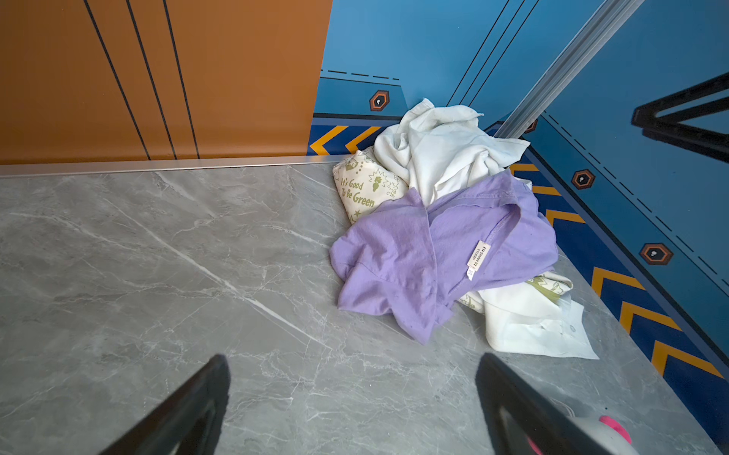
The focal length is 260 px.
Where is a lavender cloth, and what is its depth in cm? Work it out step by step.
Pixel: (401, 256)
Endpoints: (342, 309), (534, 196)
Size in pixels = √((534 − 342)² + (309 − 196)²) = 223 px
Real size ≈ 35.5 cm
Depth = focal length × real size ÷ size in pixels = 260 × 35.5 ÷ 223 = 41.4 cm
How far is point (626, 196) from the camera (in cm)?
55.8
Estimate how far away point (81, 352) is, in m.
0.267
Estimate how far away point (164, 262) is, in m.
0.338
